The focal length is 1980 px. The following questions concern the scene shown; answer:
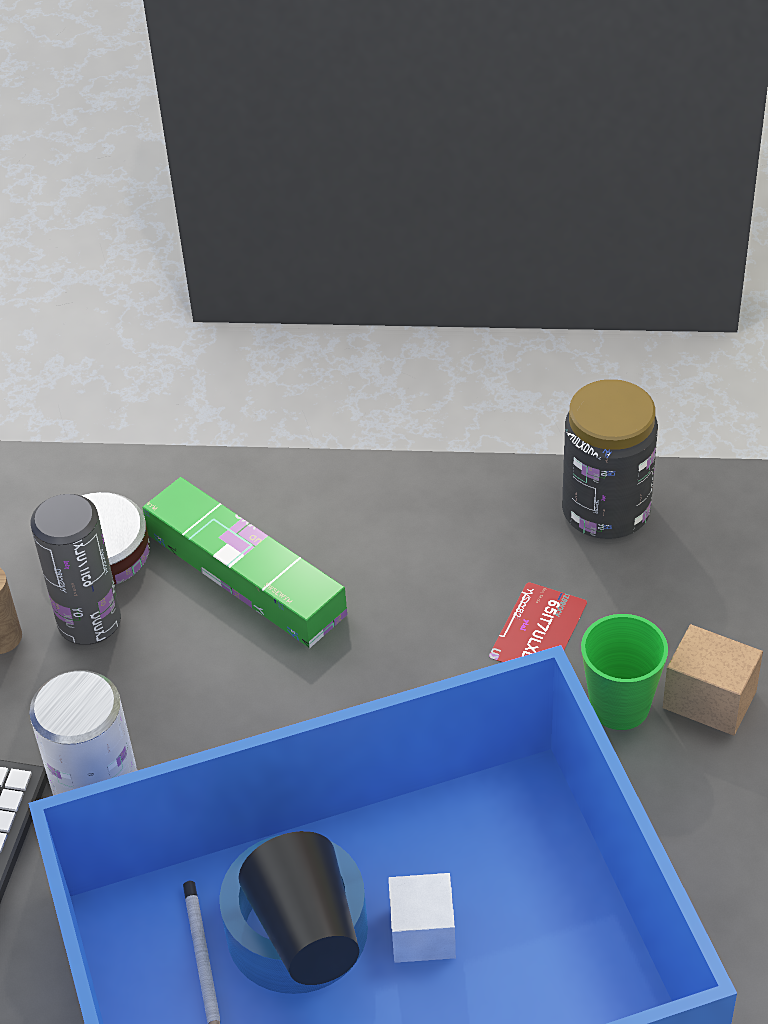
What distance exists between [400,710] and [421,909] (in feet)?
0.467

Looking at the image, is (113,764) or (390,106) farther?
(390,106)

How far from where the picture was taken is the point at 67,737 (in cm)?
141.6

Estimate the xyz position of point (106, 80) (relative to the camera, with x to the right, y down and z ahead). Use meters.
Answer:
(-0.512, -0.796, 3.642)

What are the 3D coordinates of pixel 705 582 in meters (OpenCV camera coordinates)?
(0.267, 0.059, 1.642)

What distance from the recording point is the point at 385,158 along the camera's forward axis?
2912mm

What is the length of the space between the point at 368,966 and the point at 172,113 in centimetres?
174.7

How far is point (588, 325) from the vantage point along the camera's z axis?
10.270ft

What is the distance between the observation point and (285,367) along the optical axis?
3.114 m

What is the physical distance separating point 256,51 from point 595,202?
553 millimetres

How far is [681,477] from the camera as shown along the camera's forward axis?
5.649 feet

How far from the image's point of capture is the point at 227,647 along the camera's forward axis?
63.71 inches

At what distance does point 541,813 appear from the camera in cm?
149.5

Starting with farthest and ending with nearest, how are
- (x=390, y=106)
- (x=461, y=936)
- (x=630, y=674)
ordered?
(x=390, y=106)
(x=630, y=674)
(x=461, y=936)

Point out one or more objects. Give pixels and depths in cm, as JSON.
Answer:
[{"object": "cup", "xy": [623, 658], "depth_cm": 155.4}]

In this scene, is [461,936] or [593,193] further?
[593,193]

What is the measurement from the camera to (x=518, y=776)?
1.518m

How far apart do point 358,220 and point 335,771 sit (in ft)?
5.478
